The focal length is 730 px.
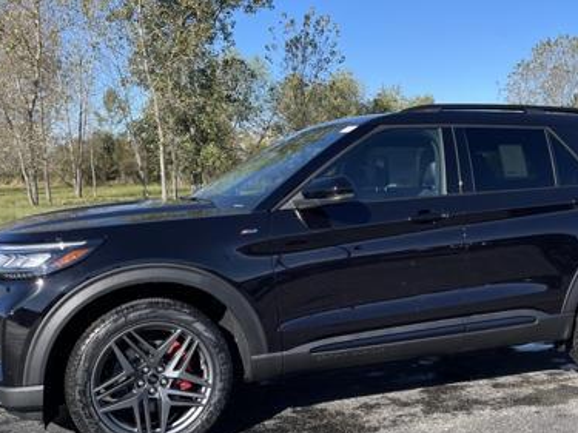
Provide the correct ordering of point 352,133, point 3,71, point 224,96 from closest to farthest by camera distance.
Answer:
1. point 352,133
2. point 224,96
3. point 3,71

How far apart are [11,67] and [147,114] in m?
11.3

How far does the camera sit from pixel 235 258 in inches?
155

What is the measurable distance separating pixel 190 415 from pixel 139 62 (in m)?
14.9

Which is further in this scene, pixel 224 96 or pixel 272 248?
pixel 224 96

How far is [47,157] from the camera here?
117ft

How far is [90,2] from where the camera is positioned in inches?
696

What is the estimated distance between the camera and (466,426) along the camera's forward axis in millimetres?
4168

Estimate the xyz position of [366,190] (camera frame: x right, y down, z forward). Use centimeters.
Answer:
(46, -15, 431)

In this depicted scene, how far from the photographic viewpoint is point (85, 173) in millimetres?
59941

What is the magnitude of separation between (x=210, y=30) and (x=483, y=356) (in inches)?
526

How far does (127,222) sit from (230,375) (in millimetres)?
987

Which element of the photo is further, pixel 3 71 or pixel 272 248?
pixel 3 71

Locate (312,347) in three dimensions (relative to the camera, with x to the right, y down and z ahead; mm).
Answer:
(130, 731, 4045)

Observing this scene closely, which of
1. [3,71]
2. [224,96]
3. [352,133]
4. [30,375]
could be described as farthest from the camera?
[3,71]

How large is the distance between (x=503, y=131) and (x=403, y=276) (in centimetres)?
129

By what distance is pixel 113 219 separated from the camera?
408cm

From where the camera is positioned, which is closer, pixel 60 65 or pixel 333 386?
pixel 333 386

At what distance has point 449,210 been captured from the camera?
4.38 meters

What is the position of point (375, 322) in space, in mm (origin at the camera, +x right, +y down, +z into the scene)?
(495, 610, 4144)

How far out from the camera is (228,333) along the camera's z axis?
414cm

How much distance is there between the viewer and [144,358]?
386 centimetres

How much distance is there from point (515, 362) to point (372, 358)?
6.23 feet
